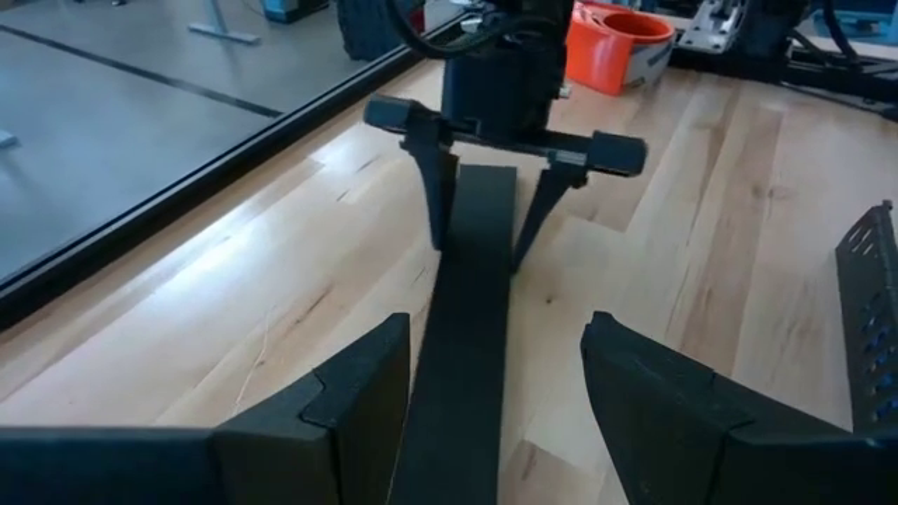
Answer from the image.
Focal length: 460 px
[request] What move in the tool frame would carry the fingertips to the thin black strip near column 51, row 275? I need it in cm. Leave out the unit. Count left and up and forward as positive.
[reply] (29.0, -6.4, 19.1)
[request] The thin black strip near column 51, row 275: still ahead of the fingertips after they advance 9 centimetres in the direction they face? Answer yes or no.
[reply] Yes
